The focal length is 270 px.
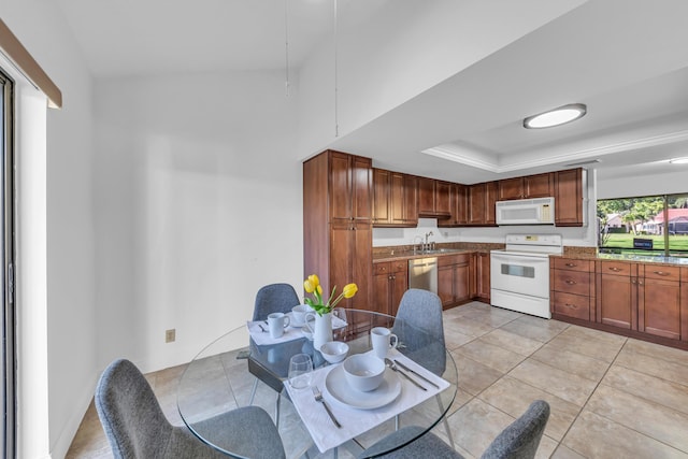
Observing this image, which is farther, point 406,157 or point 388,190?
point 388,190

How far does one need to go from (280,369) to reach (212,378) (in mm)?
312

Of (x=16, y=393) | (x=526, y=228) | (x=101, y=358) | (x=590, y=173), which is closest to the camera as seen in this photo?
(x=16, y=393)

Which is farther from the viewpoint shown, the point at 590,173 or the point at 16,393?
the point at 590,173

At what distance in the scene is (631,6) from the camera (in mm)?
1044

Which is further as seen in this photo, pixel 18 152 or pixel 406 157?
pixel 406 157

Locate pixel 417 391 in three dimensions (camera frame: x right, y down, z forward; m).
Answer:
(0.29, 0.63, 1.05)

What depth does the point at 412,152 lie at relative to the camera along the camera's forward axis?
2939mm

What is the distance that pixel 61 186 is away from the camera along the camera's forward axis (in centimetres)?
164

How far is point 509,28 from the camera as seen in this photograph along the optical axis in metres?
1.23

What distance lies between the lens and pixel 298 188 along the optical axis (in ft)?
10.5

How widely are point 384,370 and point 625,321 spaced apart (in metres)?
3.91

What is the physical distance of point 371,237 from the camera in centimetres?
318

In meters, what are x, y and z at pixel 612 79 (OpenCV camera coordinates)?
(1.51, -0.85, 1.51)

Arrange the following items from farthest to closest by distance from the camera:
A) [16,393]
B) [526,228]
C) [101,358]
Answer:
1. [526,228]
2. [101,358]
3. [16,393]

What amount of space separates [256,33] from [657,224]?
7.09 meters

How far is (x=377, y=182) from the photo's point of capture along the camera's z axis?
3.74m

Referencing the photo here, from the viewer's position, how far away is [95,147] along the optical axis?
7.29 feet

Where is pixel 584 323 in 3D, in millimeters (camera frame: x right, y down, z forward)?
(3146, 1225, 3523)

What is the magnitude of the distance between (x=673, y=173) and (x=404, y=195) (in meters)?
4.70

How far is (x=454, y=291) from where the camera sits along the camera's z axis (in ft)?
14.1

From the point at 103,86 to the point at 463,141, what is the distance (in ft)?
12.4

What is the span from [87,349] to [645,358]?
5.02 metres
